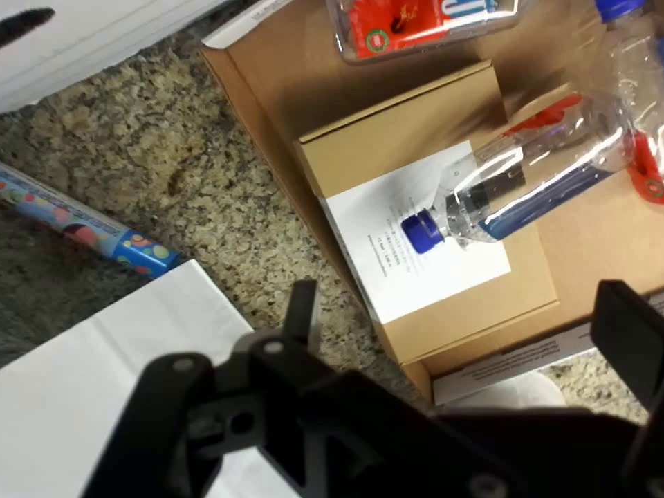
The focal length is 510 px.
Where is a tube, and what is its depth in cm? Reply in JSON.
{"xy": [61, 208], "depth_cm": 47.6}
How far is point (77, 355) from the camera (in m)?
0.331
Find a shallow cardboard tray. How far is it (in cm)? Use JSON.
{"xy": [618, 232], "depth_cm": 46.0}
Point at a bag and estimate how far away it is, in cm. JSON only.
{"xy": [72, 394], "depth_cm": 31.4}
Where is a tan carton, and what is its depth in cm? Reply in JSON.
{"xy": [410, 131], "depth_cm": 41.0}
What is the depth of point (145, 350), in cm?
37.9
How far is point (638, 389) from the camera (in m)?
0.136
